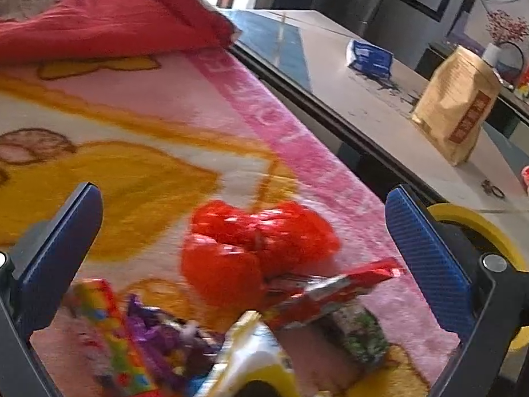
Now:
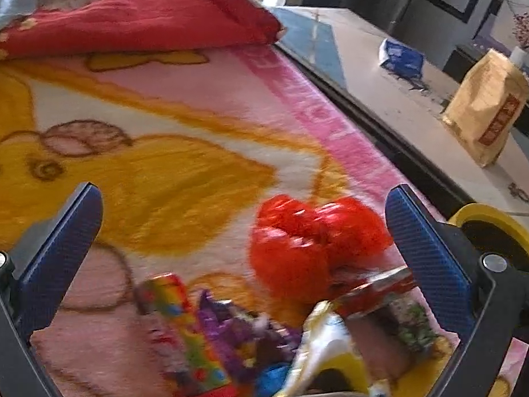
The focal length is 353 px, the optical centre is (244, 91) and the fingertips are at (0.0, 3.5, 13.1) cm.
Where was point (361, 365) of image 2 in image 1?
[292, 377]
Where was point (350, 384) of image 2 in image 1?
[281, 396]
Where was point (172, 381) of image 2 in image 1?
[99, 384]
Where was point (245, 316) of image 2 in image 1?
[173, 323]
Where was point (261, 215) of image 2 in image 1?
[193, 222]
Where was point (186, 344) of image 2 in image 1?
[111, 348]
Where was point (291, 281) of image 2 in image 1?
[223, 289]
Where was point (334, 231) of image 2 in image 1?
[270, 238]
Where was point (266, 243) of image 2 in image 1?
[194, 250]
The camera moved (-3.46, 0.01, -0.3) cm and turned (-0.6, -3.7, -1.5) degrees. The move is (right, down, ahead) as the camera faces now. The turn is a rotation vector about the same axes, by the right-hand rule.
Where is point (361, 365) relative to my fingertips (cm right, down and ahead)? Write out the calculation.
Same point in image 1: (292, 377)
Lens distortion: too large to triangulate
Estimated depth: about 14.4 cm
Right of the camera: about 6.5 cm
Down from the camera: about 15.3 cm
From the fingertips = (right, down, depth) - fingertips = (6.5, 15.3, 14.4) - (0.0, 3.5, 13.1) = (6.5, 11.8, 1.3) cm
Is that point where the fingertips would close? no
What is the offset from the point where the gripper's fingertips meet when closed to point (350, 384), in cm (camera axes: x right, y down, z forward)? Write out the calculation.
Same point in image 1: (281, 396)
Lens distortion: too large to triangulate
Estimated depth: about 13.7 cm
Right of the camera: about 5.9 cm
Down from the camera: about 16.2 cm
From the fingertips = (right, down, depth) - fingertips = (5.9, 16.2, 13.7) - (0.0, 3.5, 13.1) = (5.9, 12.7, 0.6) cm
Is that point where the fingertips would close? no
